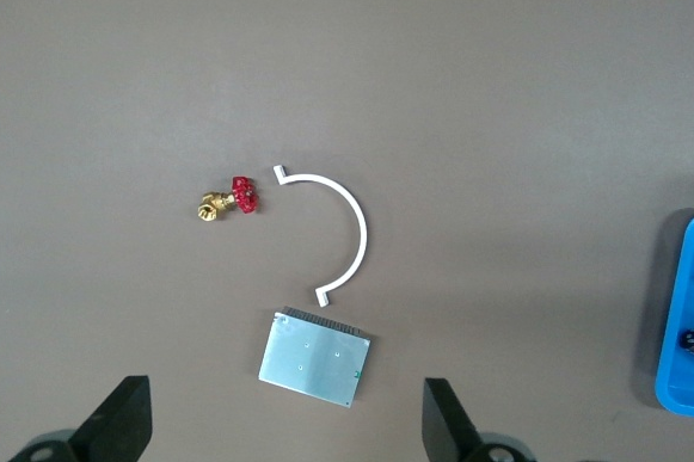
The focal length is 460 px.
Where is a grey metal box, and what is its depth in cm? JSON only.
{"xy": [315, 355], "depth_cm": 61.3}
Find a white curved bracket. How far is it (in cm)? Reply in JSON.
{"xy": [283, 178], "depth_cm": 62.5}
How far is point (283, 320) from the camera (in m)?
0.61
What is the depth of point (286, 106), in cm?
62.3
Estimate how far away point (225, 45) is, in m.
0.62
